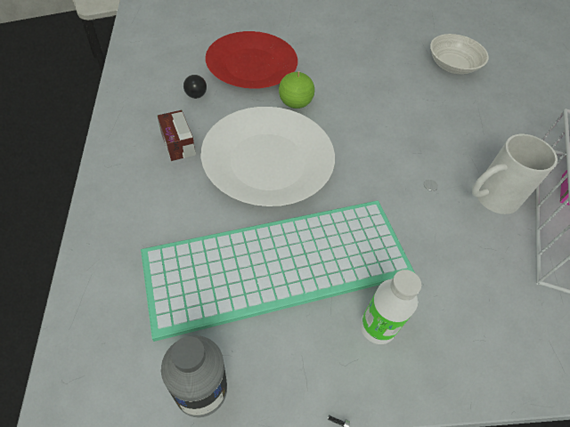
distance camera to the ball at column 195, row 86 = 0.771 m
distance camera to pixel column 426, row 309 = 0.596 m
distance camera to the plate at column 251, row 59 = 0.874 m
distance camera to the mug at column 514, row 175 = 0.634 m
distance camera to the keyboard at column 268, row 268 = 0.596 m
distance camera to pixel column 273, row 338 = 0.559 m
